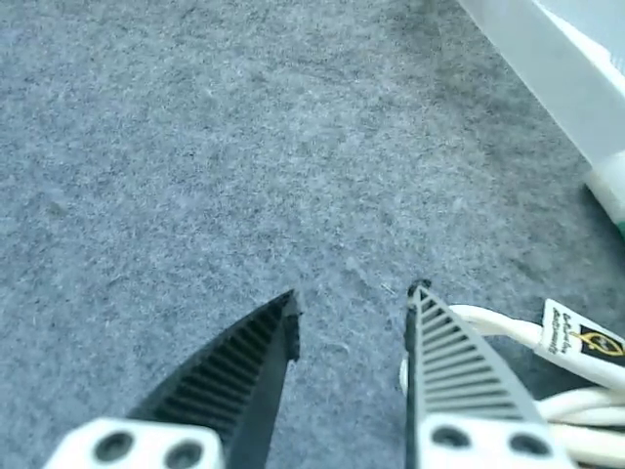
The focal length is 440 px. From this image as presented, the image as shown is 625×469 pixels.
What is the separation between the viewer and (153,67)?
0.743ft

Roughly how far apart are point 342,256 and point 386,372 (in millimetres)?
47

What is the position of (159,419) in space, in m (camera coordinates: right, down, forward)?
(-0.028, 0.034, 0.081)

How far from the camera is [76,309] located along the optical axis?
7.39 inches

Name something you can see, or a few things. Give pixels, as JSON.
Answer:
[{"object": "white cable", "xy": [576, 342]}]

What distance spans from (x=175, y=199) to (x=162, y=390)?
0.406 feet

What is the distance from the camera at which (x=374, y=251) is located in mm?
177

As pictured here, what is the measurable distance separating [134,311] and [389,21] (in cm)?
17.8

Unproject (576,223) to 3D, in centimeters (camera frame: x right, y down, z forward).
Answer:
(10.0, -0.5, 17.0)

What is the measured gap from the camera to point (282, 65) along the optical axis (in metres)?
0.215

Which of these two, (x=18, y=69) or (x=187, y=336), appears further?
(x=18, y=69)

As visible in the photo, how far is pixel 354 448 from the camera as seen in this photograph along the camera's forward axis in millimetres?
154

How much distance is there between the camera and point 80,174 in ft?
0.692

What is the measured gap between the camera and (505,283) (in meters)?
0.166

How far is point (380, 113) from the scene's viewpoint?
198 mm

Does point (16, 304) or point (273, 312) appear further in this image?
point (16, 304)

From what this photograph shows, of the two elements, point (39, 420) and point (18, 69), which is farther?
point (18, 69)

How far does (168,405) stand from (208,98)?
16.6cm
